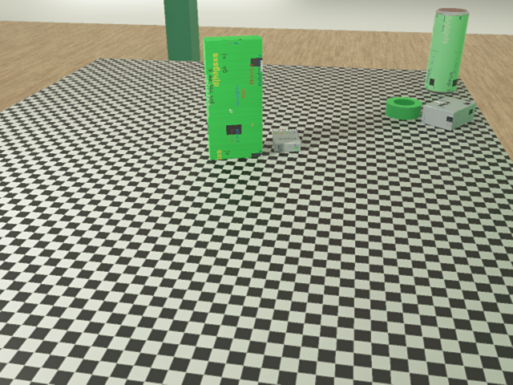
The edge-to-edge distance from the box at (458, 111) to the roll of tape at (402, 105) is 14 mm.
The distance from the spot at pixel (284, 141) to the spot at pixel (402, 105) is 221 mm.
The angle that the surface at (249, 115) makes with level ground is 90°.
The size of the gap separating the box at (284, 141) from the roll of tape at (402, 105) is 167 mm.
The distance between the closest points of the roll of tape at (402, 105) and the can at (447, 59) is 105 mm.
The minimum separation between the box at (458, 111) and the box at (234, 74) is 259 mm.
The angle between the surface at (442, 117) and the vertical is 0°.
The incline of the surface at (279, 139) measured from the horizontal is 1°.
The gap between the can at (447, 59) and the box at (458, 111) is 97 mm.
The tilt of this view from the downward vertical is 63°.
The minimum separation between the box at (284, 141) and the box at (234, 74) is 17 mm.
